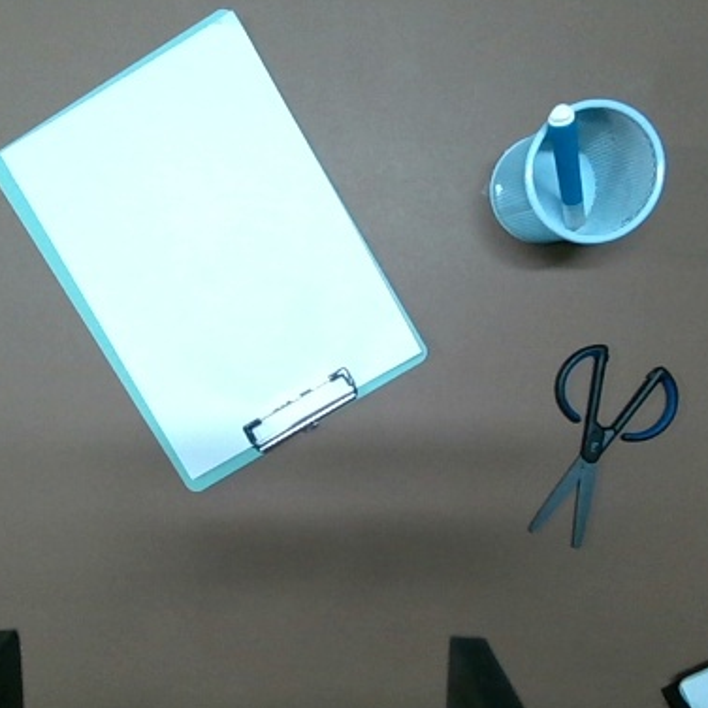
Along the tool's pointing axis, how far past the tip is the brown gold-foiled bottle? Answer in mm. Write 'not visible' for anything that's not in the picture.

not visible

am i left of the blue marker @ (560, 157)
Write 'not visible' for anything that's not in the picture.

yes

